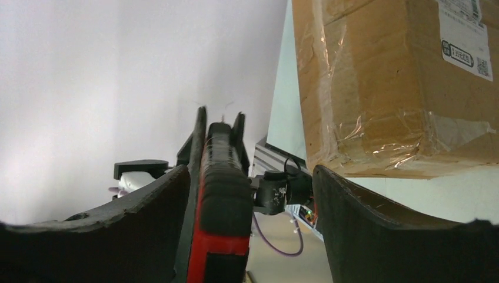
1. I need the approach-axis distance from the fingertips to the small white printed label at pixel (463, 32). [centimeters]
Close to 13.5 centimeters.
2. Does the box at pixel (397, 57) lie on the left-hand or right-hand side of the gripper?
That's right.
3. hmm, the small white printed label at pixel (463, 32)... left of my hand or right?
I'm going with right.
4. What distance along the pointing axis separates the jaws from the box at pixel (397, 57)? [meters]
Roughly 0.082 meters ahead of the tips.
